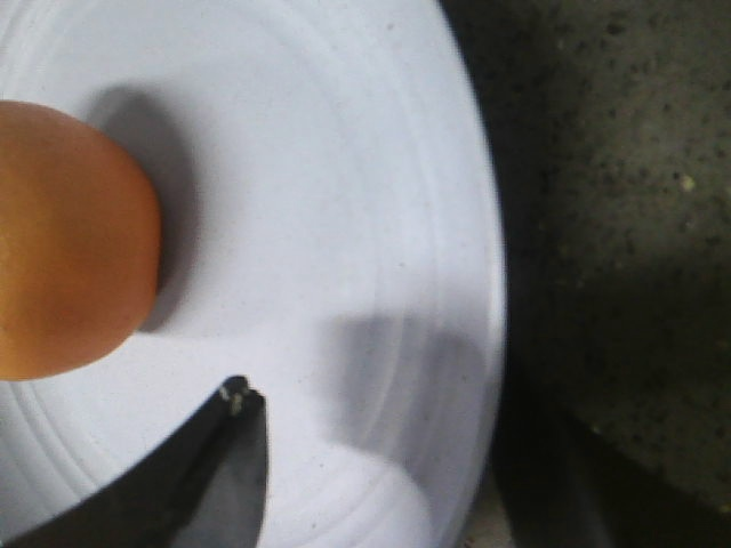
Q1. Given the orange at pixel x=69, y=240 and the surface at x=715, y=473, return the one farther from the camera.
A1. the orange at pixel x=69, y=240

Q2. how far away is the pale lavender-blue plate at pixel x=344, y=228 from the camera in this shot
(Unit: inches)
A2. 5.4 inches

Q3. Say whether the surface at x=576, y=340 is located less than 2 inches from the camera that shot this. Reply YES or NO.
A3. NO

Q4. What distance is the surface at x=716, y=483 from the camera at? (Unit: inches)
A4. 4.4 inches

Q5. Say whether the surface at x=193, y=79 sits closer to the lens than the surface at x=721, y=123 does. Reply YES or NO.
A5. NO

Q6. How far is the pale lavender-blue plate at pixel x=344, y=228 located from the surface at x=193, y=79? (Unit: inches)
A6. 2.5 inches

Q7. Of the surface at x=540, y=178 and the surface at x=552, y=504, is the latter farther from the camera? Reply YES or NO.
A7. NO

